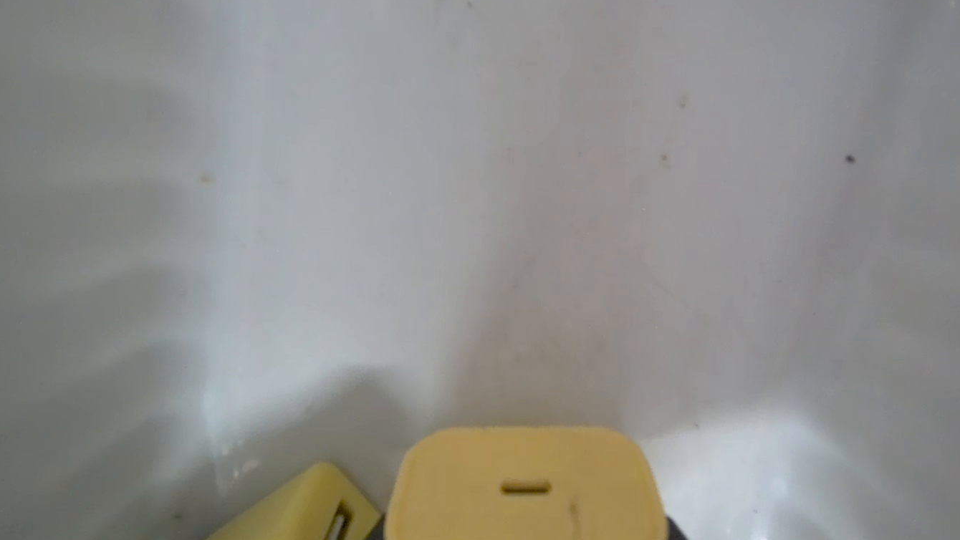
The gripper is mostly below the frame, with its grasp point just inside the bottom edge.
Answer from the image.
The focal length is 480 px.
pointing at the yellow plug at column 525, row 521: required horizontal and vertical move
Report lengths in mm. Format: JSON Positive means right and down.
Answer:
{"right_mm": 0, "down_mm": -22}
